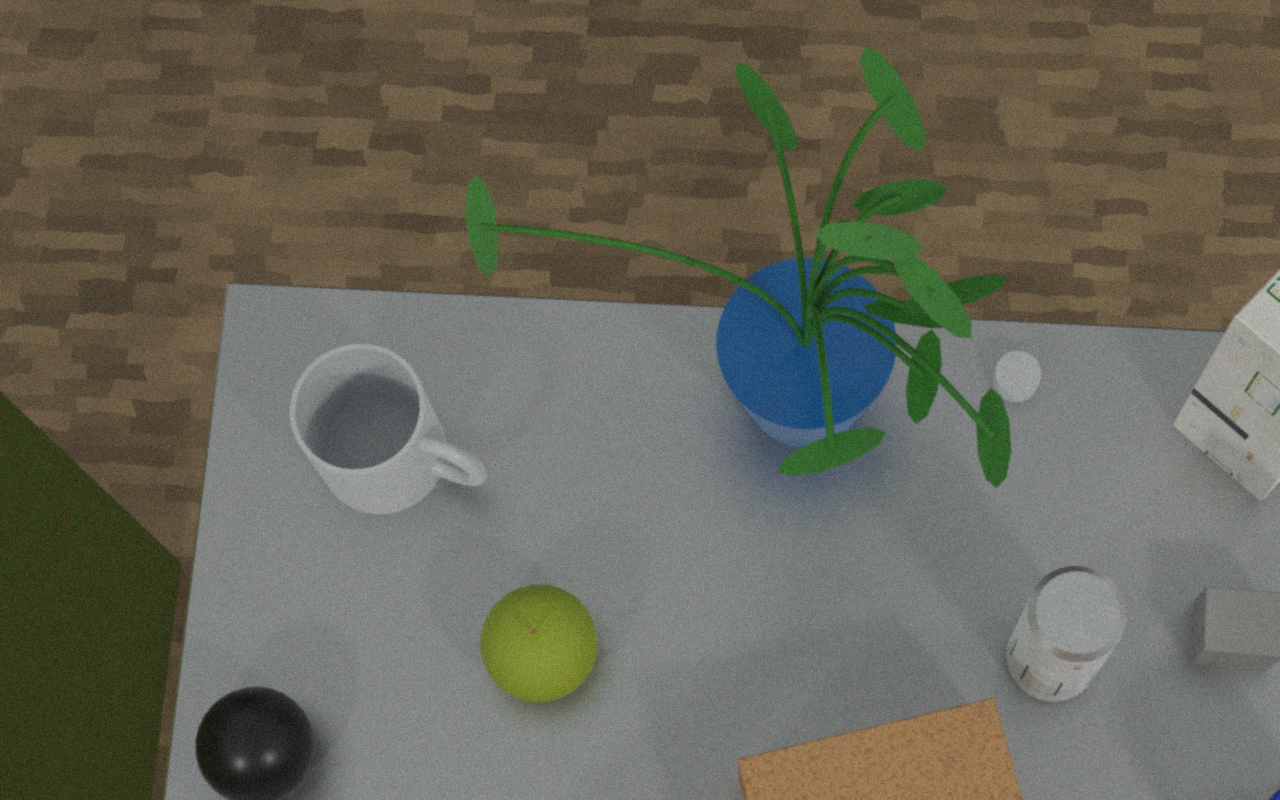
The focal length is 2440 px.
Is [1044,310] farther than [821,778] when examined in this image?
Yes

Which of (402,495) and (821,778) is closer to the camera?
(821,778)

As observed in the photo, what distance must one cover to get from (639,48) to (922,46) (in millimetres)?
296

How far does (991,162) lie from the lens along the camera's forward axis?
2.50 metres

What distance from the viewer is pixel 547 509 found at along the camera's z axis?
4.863 ft

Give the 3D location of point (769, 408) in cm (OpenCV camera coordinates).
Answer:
(7.4, 0.5, 139.5)

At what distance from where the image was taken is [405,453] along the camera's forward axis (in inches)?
55.08

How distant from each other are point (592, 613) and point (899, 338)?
0.33 meters

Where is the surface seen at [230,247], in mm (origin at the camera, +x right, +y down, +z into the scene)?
(-423, -158, 2520)

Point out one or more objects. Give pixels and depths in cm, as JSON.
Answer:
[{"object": "ball", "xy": [254, 745], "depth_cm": 138.2}, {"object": "cap", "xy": [1017, 376], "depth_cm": 147.3}]

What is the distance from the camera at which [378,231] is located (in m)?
2.52

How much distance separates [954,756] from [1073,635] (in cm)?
10.0

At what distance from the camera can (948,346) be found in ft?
4.92

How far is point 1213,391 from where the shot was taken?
1.38 m

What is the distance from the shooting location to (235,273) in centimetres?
251.2

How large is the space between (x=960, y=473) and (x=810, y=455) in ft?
1.06

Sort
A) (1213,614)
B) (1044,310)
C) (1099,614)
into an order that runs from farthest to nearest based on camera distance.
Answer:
(1044,310) → (1213,614) → (1099,614)

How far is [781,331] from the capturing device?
4.620 feet
